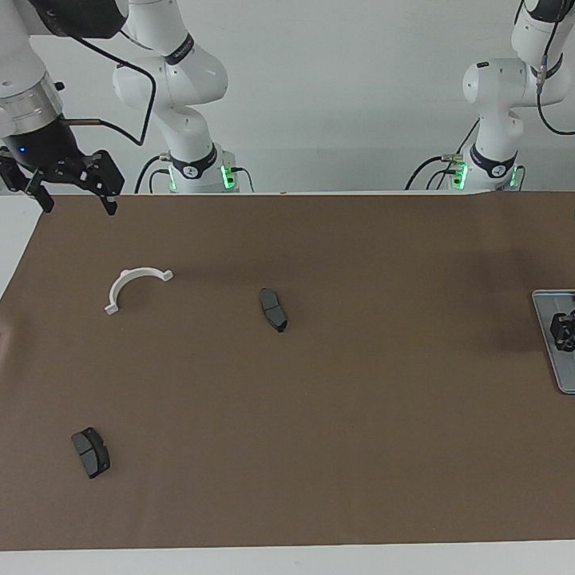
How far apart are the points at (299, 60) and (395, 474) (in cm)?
133.7
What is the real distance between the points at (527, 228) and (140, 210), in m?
0.946
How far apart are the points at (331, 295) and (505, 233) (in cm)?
45.0
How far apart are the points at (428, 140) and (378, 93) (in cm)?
29.7
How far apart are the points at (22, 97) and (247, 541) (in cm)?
68.4
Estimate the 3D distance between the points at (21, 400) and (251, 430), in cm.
43.5
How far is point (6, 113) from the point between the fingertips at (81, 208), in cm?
20.3
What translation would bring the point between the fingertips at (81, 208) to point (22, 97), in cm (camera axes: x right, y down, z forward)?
4.0, -8.9, -18.8
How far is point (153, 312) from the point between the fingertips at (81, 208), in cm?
35.6
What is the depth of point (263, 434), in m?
0.882
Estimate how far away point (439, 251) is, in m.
1.145
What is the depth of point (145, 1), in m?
0.949
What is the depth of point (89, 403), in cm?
91.0
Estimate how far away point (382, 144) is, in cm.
190.8
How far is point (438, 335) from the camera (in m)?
1.012
